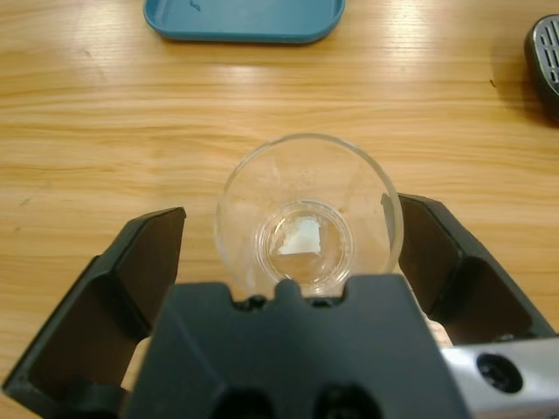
Find the distance between the tray at (244, 17) and the camera. A rough figure will do. Answer: approximately 22 centimetres
Identify the one closer to the camera: the point at (102, 113) or the point at (111, 354). Answer: the point at (111, 354)
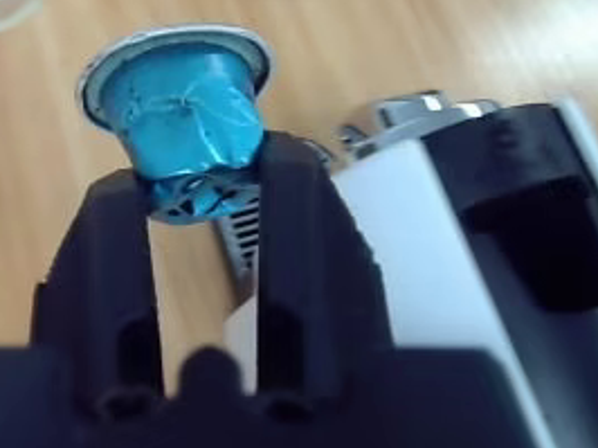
Find the distance between the point at (551, 428) and the camera. A rough figure will do. Answer: approximately 18 centimetres
Identify the one closer to the camera: the point at (387, 14) or the point at (39, 120). Answer: the point at (39, 120)
